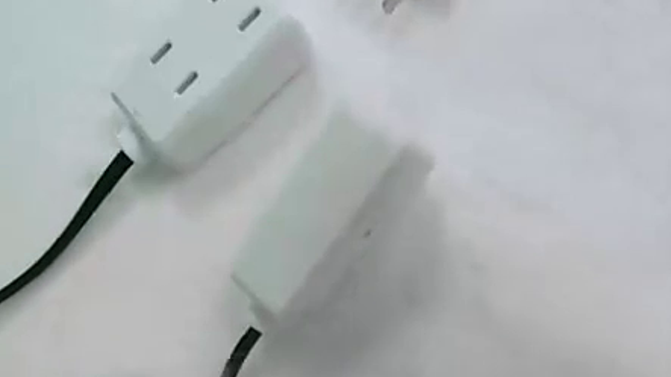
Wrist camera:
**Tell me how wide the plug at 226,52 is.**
3.1 cm

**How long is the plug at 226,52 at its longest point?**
5.0 cm

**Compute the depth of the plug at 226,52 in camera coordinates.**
16.2 cm

